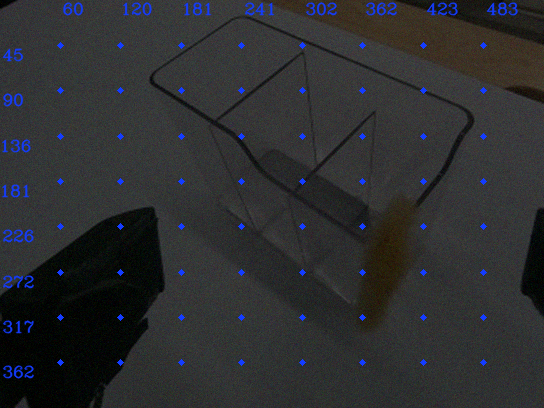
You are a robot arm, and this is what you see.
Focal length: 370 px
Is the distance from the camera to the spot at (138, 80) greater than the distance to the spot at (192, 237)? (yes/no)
Yes
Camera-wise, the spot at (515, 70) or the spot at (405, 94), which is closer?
It's the spot at (405, 94).
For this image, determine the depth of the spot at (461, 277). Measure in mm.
About 195 mm from the camera.
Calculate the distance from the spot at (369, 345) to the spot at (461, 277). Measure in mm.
I'd say 64 mm.
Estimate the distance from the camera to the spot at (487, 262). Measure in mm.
197 mm, roughly.
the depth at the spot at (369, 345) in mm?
185 mm from the camera.
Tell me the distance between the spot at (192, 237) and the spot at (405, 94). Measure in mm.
approx 157 mm
